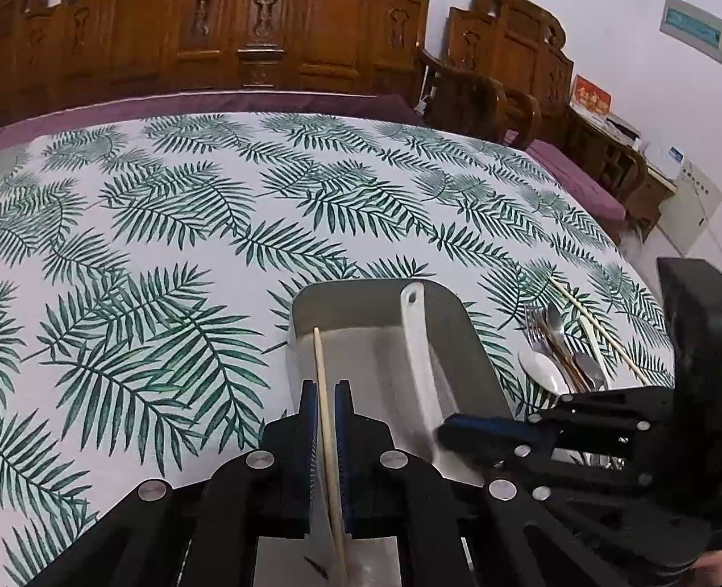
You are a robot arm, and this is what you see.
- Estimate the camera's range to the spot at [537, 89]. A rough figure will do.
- ~126 centimetres
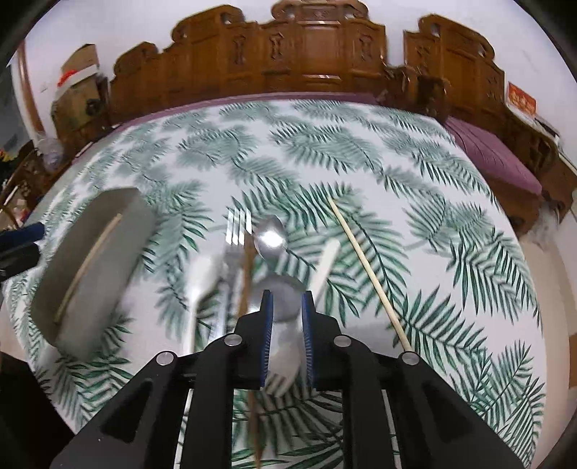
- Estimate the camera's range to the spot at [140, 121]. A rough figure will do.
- ~114 centimetres
